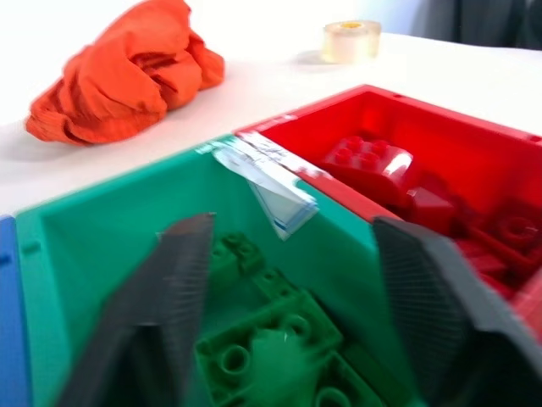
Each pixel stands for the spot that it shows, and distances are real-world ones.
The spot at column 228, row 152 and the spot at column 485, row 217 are 158mm apart.
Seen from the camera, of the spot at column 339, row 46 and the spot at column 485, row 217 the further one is the spot at column 339, row 46.
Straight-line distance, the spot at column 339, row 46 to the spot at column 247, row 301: 524mm.
